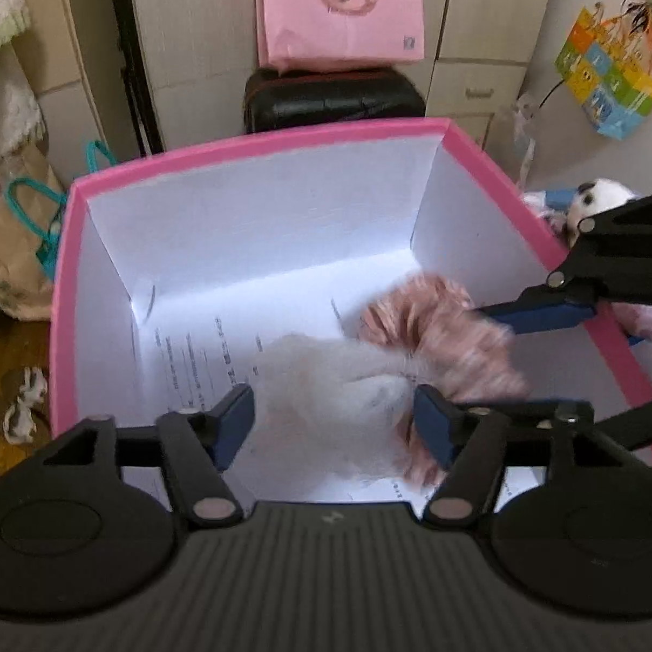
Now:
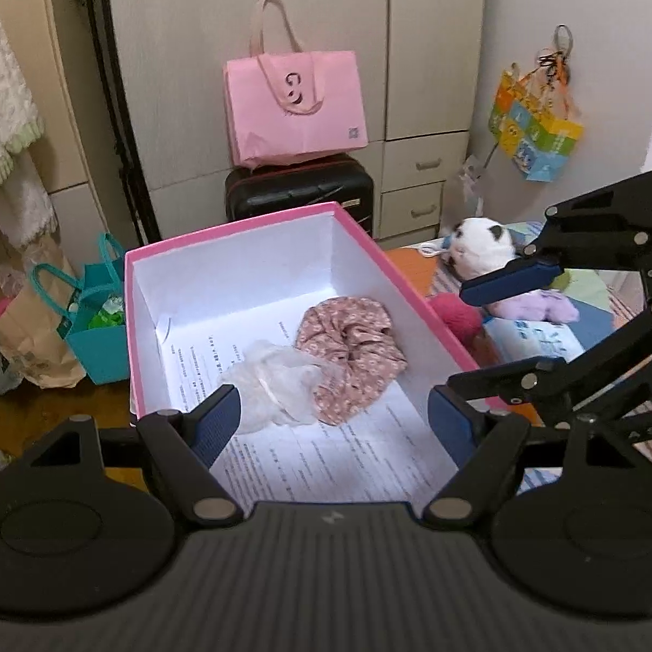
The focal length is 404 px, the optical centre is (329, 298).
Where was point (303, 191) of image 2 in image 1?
[341, 103]
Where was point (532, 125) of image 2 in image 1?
[612, 74]
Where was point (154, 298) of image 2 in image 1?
[127, 256]
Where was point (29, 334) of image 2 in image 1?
[3, 262]
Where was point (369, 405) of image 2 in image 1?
hidden
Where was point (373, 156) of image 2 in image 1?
[422, 74]
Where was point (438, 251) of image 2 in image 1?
[545, 211]
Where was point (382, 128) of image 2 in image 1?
[436, 44]
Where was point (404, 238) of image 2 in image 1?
hidden
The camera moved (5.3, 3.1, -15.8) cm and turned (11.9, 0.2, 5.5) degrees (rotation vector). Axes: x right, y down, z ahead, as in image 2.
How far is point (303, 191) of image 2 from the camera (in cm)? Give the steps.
Match in image 1: (341, 103)
Lens distortion: too large to triangulate
Depth by eye ≈ 91.7 cm
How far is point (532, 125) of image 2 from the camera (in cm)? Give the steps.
Match in image 1: (612, 74)
Lens distortion: too large to triangulate
Depth by eye ≈ 85.5 cm
